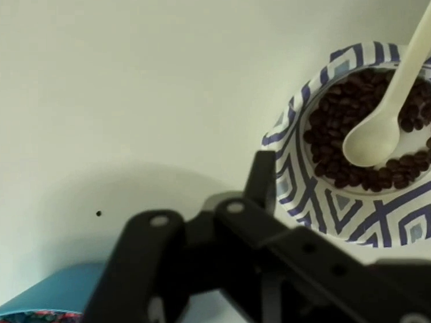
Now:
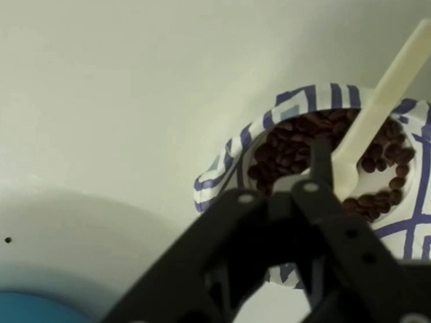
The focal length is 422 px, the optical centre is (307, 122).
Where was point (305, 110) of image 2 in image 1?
[354, 65]
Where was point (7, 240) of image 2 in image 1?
[98, 214]
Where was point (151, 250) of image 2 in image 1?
hidden
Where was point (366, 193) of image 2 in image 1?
[406, 154]
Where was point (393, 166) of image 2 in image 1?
[429, 126]
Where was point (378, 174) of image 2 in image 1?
[416, 133]
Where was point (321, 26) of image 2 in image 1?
[361, 1]
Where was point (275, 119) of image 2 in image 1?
[330, 74]
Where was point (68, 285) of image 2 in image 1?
hidden
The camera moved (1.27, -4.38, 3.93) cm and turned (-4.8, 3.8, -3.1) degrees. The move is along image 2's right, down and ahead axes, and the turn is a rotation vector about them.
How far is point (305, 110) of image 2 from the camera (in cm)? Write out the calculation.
Same point in image 1: (354, 65)
Lens distortion: small
Without the rotation = (354, 65) rotated by (4.8, -3.8, 3.1) degrees = (330, 31)
Parallax in y = 31 − 110 = -79 px
Pixels from centre = 31 − 122 = -91 px
Depth = (focal length × move down − pixels from centre × move ahead) ÷ parallax = (422 × (-4.38) − (-91) × 3.93) ÷ (-79) = (-1848.36 − (-357.63)) ÷ (-79) = -1490.73 ÷ (-79) = 18.9 cm
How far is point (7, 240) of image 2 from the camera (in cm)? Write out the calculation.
Same point in image 1: (98, 214)
Lens distortion: small
Without the rotation = (98, 214) rotated by (4.8, -3.8, 3.1) degrees = (61, 168)
Parallax in y = 168 − 240 = -72 px
Pixels from centre = 168 − 122 = 46 px
Depth = (focal length × move down − pixels from centre × move ahead) ÷ parallax = (422 × (-4.38) − 46 × 3.93) ÷ (-72) = (-1848.36 − 180.78) ÷ (-72) = -2029.14 ÷ (-72) = 28.2 cm
